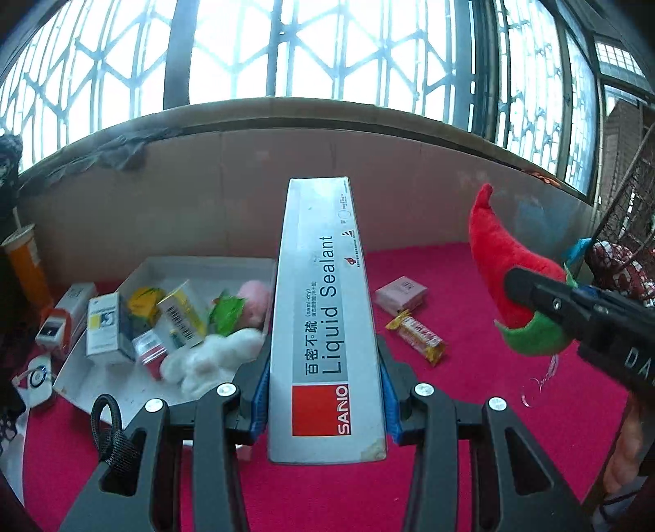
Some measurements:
In this picture, how far from the camera is the spot at pixel 362,403 in inches?
Answer:
About 3.3 inches
Give me the depth of the spot at pixel 382,332. Use inches.
Answer:
About 12.9 inches
Distance of the spot at pixel 295,95 from the lens in inches?
Answer:
About 20.4 inches
